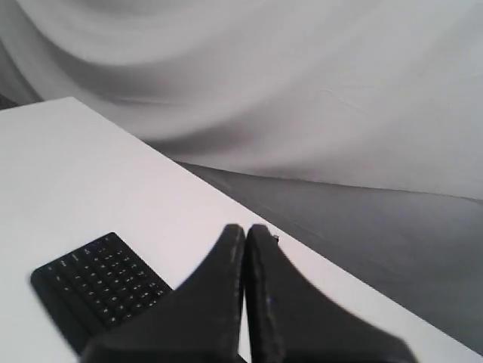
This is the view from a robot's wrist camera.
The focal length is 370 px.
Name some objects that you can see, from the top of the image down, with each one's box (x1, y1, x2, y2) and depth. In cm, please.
- white curtain: [0, 0, 483, 199]; 76.9 cm
- black keyboard: [31, 233, 171, 355]; 55.7 cm

